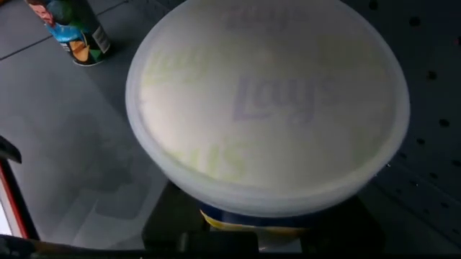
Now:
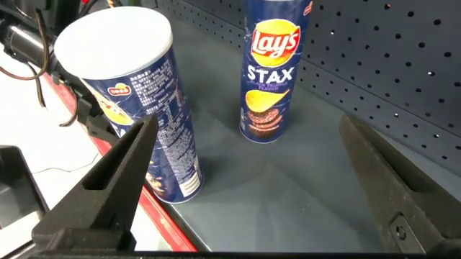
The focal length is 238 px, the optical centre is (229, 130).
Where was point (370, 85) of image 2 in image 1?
[437, 173]
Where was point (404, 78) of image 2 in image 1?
out of view
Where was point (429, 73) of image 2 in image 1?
out of view
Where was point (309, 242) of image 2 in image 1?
out of view
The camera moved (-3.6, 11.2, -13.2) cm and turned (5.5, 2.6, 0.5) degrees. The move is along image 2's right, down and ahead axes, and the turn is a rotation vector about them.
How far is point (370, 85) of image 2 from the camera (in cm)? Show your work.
Match in image 1: (437, 173)
Lens distortion: small
With the camera's turn undone = (437, 173) rotated by (-5.5, -2.6, -0.5) degrees = (423, 193)
Parallax in y = 193 − 85 = 108 px
Pixels from centre = 193 − 130 = 63 px
Depth = (focal length × move down − pixels from centre × move ahead) / parallax = (238 × 11.2 − 63 × (-13.2)) / 108 = (2665.6 − (-831.6)) / 108 = 3497.2 / 108 = 32.4 cm
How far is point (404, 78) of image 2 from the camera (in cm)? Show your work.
Match in image 1: out of view, so can't triangulate
Depth ≈ 28.3 cm
